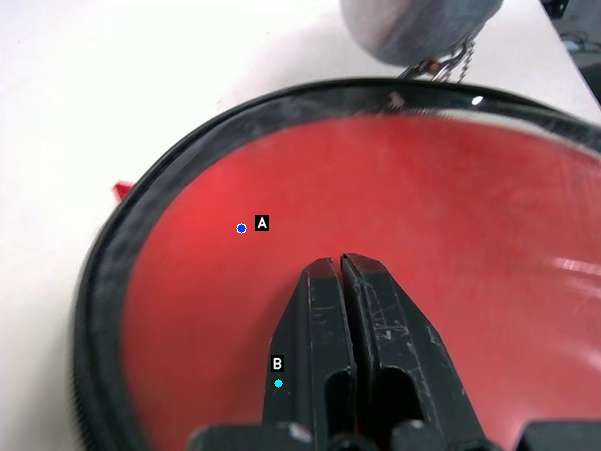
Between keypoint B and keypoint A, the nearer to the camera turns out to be keypoint B.
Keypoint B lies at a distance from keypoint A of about 0.069 meters.
